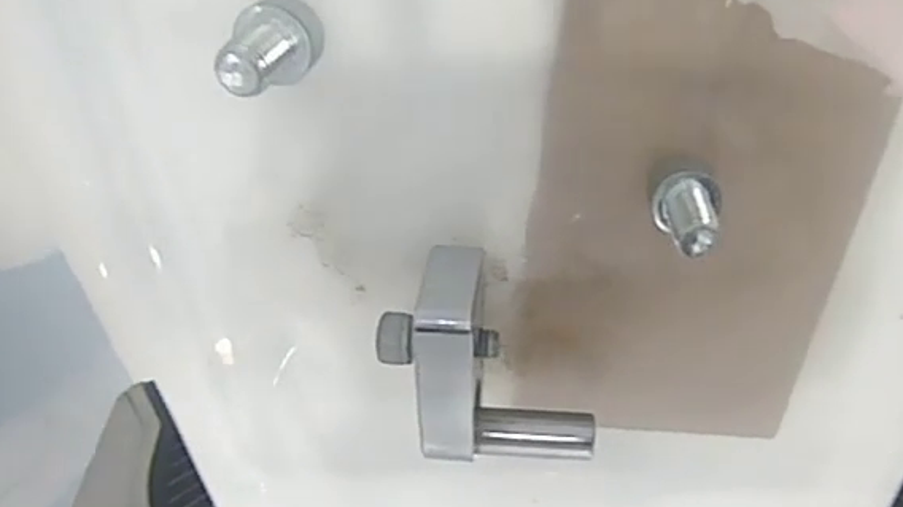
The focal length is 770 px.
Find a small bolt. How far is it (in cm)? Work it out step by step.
Position in the image: (272, 46)
Edges: (247, 7), (284, 83)
Size in pixels = √((284 − 247)² + (83 − 7)²) = 85 px
Actual size ≈ 1.3 cm
Depth = focal length × actual size / size in pixels = 770 × 1.3 / 85 = 11.8 cm
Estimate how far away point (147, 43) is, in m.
0.122
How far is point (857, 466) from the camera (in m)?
0.191
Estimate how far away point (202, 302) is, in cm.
15.3
